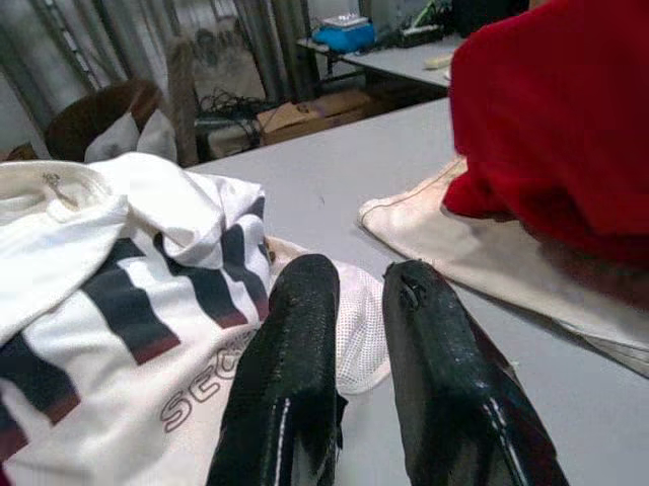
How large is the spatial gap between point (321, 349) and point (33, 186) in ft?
1.031

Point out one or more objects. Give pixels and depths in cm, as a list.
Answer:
- white striped shirt (153,294): 22.2 cm

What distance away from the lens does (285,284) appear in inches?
3.15

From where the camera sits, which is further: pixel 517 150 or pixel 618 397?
pixel 517 150

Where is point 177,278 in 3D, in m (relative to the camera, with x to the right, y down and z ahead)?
(-0.086, 0.021, 0.239)

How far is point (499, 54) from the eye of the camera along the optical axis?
235 millimetres

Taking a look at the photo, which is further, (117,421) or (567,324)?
(567,324)

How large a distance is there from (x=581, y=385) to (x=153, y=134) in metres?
1.365

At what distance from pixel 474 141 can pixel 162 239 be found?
222 mm

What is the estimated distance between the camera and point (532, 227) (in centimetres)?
33.2

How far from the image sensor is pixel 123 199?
0.265 meters

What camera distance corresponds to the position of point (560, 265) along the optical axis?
0.302 m

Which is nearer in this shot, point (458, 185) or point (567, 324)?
point (567, 324)

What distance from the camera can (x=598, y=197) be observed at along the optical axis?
0.253 m

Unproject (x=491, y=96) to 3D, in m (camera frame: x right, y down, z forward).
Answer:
(0.102, -0.090, 0.254)

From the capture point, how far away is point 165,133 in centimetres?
128.8

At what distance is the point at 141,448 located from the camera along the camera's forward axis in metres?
0.195

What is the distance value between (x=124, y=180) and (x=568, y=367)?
12.06 inches
